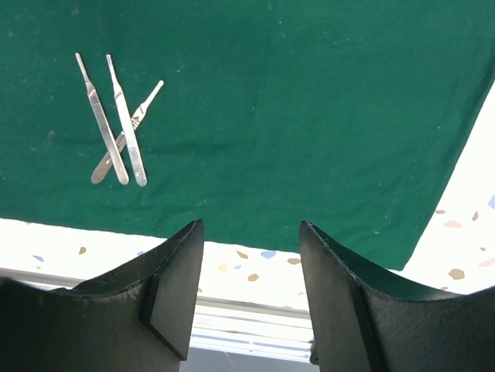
is the slim silver instrument at (93,98) more right than the gripper fingers
Return a boolean.
False
How far back from the lens is the slim silver instrument at (93,98) (meters)?
0.27 m
